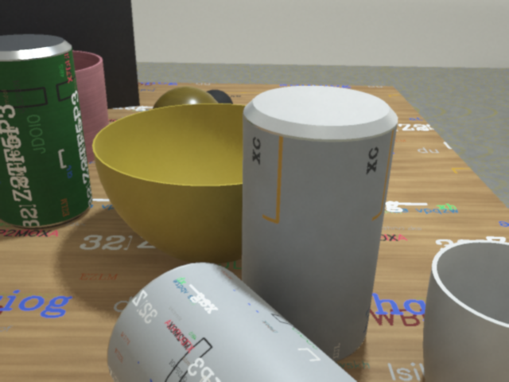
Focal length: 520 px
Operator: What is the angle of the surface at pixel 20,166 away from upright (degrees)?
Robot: ~0°
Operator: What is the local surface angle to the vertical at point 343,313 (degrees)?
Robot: ~0°
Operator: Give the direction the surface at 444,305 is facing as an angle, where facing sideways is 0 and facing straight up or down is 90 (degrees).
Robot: ~1°
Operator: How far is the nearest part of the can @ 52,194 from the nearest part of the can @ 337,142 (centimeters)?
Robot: ~15.3 cm
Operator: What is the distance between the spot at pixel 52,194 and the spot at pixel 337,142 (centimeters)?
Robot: ~22.8 cm
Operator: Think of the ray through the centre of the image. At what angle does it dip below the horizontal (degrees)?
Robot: ~26°
